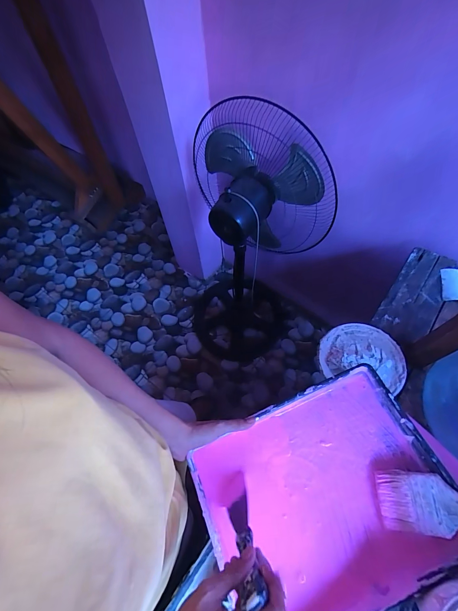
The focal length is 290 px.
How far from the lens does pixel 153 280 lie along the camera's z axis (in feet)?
5.437

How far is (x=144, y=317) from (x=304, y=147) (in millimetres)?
1171

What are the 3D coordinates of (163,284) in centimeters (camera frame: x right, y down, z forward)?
(-37.8, -12.0, 164.4)

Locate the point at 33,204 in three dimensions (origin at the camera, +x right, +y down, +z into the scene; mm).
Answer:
(-1409, -729, 2065)

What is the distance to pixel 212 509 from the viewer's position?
0.450m

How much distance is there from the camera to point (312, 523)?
0.437m

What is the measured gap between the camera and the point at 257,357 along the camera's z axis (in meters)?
1.414

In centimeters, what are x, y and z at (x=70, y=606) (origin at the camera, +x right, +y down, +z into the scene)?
(-9.1, 17.2, 16.4)

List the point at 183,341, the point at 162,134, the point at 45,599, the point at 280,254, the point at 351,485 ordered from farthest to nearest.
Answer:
the point at 183,341 > the point at 162,134 > the point at 280,254 > the point at 351,485 > the point at 45,599

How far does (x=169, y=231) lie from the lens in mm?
1684

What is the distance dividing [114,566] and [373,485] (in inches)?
16.11

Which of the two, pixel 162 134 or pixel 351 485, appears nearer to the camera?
pixel 351 485

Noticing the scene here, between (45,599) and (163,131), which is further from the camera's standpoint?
(163,131)

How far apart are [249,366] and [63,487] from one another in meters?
1.238

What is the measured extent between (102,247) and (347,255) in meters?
1.439

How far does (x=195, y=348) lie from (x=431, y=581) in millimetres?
1186

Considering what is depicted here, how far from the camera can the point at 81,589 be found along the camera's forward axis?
0.563 feet

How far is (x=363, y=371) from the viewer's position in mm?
519

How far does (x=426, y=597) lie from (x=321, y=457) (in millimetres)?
185

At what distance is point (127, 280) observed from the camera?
167.8cm

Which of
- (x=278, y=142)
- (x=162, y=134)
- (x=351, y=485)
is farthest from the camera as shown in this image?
(x=162, y=134)

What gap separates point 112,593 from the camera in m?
0.182

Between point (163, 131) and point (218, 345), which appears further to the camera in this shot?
point (218, 345)
